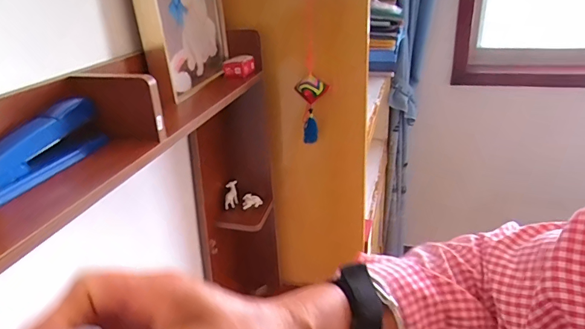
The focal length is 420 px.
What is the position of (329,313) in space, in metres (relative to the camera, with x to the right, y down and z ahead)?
(0.023, 0.093, 0.258)

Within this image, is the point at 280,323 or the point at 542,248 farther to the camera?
the point at 542,248

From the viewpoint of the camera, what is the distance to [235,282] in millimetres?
993

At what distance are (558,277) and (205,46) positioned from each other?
1.976 feet

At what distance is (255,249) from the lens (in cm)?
97.7

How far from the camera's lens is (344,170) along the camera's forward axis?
86.5cm

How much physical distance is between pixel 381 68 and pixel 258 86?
63.1 centimetres

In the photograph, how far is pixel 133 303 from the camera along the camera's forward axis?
20.6 cm

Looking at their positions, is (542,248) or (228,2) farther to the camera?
(228,2)

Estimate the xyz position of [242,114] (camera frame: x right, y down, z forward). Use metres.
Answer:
(-0.102, -0.102, 0.840)

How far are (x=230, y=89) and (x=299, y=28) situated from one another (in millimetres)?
209

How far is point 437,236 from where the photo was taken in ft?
6.54

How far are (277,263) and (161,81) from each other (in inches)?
22.02

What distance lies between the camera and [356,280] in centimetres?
28.2

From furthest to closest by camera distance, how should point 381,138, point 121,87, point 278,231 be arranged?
point 381,138 → point 278,231 → point 121,87

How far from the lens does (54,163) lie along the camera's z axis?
0.41 m

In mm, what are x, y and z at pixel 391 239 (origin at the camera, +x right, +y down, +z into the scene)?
(467, 354, 1951)

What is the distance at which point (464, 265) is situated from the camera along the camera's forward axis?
0.32m

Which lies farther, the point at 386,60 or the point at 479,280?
the point at 386,60

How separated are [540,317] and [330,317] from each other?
129 millimetres

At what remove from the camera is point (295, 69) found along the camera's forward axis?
30.17 inches

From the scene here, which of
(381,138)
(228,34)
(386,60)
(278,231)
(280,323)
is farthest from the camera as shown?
(381,138)

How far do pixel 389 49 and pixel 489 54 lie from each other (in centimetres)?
41.7
